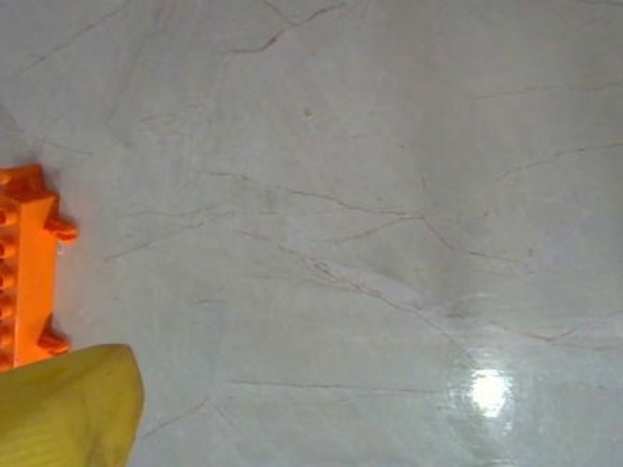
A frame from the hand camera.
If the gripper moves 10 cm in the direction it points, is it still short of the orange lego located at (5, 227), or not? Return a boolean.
True

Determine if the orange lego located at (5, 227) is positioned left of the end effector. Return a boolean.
True

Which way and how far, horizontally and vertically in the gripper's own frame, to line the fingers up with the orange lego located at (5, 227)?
18.4 cm to the left, 7.0 cm down

